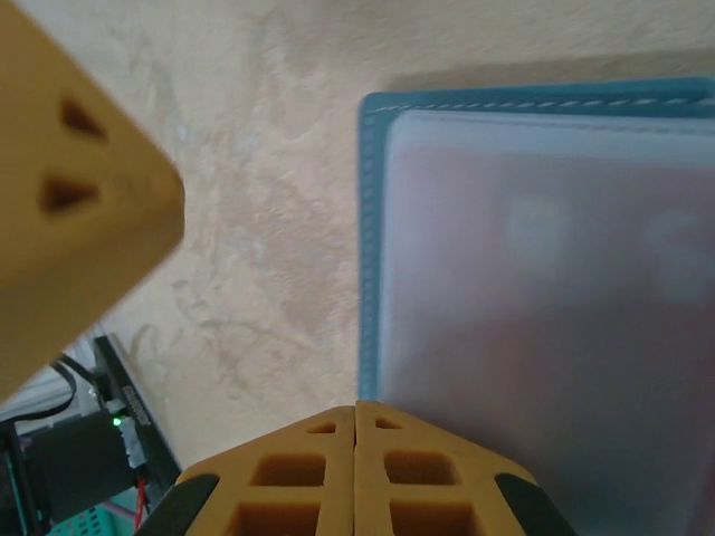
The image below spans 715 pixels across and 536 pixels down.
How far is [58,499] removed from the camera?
0.286 metres

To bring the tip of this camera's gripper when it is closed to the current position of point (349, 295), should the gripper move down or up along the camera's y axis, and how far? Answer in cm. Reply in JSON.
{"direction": "up", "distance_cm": 2.6}

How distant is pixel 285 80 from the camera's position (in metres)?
0.115

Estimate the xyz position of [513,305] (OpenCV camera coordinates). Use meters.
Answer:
(0.025, 0.006, 0.069)

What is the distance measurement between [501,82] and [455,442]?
0.060 metres

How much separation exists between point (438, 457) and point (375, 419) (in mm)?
15

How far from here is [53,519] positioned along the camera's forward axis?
0.285 m

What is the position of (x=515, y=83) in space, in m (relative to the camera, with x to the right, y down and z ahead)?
(0.026, -0.029, 0.070)

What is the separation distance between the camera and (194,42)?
5.85 inches

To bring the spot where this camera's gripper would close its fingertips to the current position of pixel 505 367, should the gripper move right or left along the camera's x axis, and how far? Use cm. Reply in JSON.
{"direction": "right", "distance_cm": 2.4}

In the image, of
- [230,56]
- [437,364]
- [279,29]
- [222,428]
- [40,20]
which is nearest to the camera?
[437,364]

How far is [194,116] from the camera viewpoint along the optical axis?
0.160m

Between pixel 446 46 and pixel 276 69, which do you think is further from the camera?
pixel 276 69

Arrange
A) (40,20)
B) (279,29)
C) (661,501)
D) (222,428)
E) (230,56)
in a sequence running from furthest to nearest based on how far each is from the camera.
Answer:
1. (40,20)
2. (222,428)
3. (230,56)
4. (279,29)
5. (661,501)

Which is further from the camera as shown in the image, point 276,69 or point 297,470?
point 276,69

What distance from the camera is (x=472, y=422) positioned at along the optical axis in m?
0.082

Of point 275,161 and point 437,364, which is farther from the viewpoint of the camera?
point 275,161

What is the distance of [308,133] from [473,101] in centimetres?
5.2

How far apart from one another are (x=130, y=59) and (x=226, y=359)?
14.2 cm

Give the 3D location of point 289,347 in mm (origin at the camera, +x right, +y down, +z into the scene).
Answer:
(-21, 27, 143)

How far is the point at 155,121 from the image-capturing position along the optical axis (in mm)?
190

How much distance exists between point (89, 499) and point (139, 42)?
0.293 metres

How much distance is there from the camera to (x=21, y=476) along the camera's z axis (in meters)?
0.276

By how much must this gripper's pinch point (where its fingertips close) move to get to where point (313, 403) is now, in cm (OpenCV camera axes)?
(-1.4, 1.0, 4.5)

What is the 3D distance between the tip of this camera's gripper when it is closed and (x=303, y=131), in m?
0.073

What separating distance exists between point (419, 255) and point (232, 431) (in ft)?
0.503

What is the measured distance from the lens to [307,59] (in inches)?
4.19
